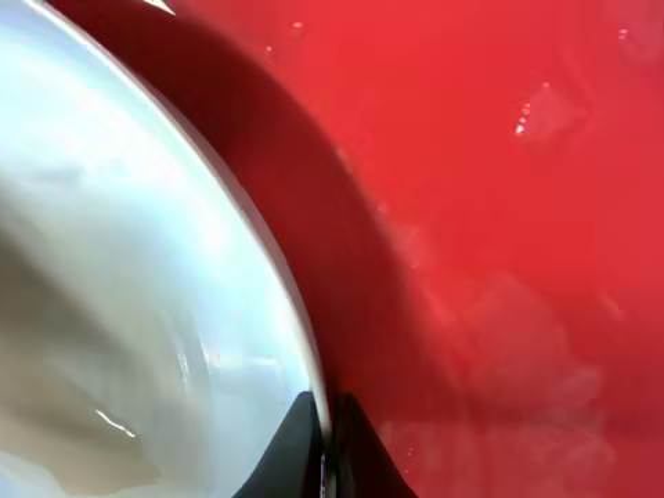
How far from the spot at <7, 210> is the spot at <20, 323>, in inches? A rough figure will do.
1 inch.
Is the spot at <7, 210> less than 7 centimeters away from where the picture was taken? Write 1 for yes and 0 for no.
0
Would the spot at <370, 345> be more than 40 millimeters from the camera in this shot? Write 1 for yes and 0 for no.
1
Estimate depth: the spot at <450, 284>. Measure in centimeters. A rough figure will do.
8 centimeters.
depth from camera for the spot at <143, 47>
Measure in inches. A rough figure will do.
3 inches.
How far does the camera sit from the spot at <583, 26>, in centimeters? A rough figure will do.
7 centimeters.
